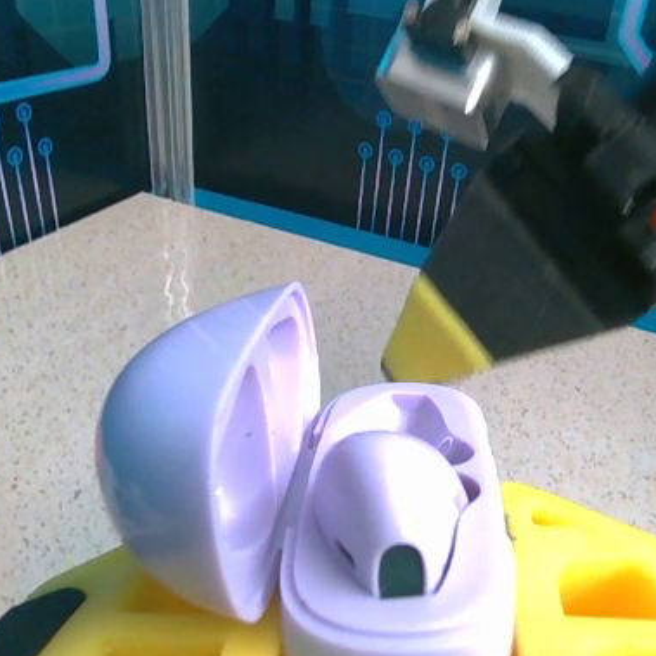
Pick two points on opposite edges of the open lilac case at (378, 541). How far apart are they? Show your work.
Physical size ≈ 4.0 cm
Opposite edges: (143, 350), (510, 648)
Size in pixels = √((510 − 143)² + (648 − 350)²) = 473 px
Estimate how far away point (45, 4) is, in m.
0.636
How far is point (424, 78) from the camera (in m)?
0.228
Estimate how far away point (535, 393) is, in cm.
53.8
